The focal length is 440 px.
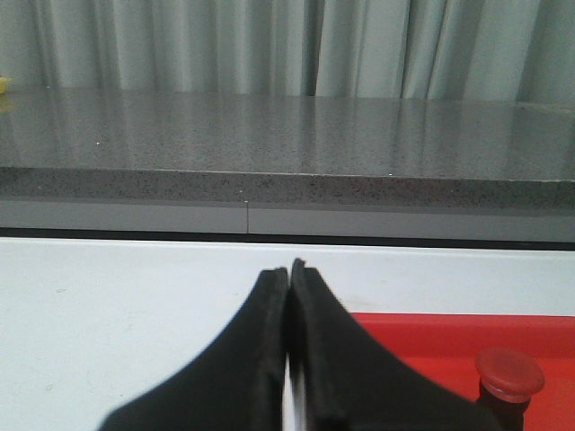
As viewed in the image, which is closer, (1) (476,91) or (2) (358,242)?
(2) (358,242)

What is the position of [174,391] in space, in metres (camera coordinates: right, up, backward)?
(-0.017, -0.029, -0.065)

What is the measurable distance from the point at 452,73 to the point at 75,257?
37.74 inches

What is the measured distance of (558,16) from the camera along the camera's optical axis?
3.547 feet

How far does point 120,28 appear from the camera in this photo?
3.478 feet

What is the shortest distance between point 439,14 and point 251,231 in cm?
77.3

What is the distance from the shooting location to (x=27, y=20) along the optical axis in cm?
107.2

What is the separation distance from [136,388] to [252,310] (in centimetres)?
29.9

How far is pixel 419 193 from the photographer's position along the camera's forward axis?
0.54 m

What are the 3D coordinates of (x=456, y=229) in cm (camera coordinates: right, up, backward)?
(21.7, -4.4, -57.0)

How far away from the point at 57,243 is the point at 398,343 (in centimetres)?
42.7

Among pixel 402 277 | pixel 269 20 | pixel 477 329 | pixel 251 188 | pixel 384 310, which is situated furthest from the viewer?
pixel 269 20

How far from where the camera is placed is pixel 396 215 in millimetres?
564

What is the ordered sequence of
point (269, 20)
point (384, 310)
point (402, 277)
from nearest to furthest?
point (384, 310)
point (402, 277)
point (269, 20)

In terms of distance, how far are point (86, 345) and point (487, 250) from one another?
0.47 metres

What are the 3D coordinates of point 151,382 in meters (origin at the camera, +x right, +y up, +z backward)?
(-0.108, -0.147, -0.351)

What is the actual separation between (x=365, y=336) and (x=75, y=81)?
120.8 cm

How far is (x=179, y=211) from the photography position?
1.846ft

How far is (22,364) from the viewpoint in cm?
36.5

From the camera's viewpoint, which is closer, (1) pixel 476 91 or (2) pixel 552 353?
(2) pixel 552 353

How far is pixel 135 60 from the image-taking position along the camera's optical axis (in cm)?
109.8

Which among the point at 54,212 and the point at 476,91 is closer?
the point at 54,212

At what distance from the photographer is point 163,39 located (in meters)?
1.09
